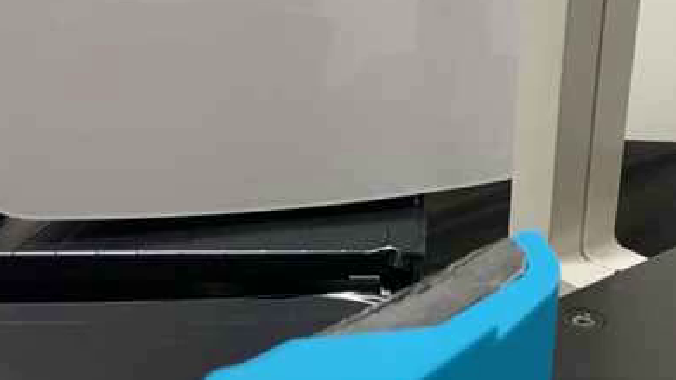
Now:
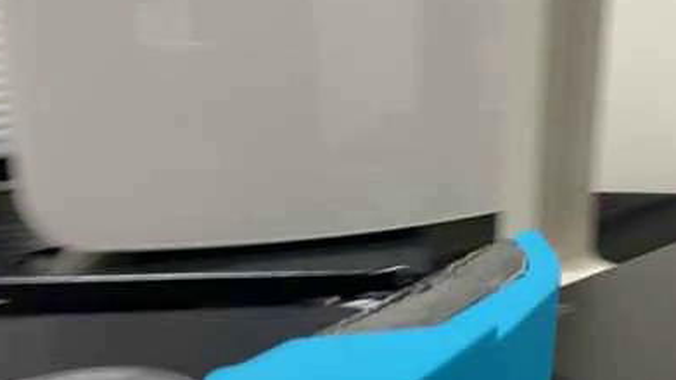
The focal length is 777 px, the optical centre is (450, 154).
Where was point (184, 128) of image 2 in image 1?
[143, 81]
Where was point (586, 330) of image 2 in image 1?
[609, 353]
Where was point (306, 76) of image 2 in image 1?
[285, 22]
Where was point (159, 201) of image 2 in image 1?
[118, 164]
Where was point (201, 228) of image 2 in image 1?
[167, 195]
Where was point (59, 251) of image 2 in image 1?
[4, 218]
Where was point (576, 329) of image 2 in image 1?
[596, 349]
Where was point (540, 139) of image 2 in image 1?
[557, 104]
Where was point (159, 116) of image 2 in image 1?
[114, 67]
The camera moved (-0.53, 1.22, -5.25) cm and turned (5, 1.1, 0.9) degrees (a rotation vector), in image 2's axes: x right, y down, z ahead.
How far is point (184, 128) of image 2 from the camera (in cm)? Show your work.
In image 1: (143, 81)
Lens distortion: small
Without the rotation = (143, 81) rotated by (-5, -1.1, -0.9) degrees = (126, 154)
Shift in x = 126 - 184 = -58 px
Pixels from centre = 126 - 450 = -324 px
Depth = (focal length * move right - pixels from centre * move ahead) / shift = (777 * (-0.53) - (-324) * (-5.25)) / (-58) = (-411.81 - 1701) / (-58) = -2112.81 / (-58) = 36.4 cm
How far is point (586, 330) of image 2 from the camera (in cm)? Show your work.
In image 1: (609, 353)
Lens distortion: small
Without the rotation = (609, 353) rotated by (-5, -1.1, -0.9) degrees = (601, 424)
Shift in y = 424 - 330 = 94 px
Pixels from centre = 424 - 154 = 270 px
Depth = (focal length * move down - pixels from centre * move ahead) / shift = (777 * 1.22 - 270 * (-5.25)) / 94 = (947.94 - (-1417.5)) / 94 = 2365.44 / 94 = 25.2 cm
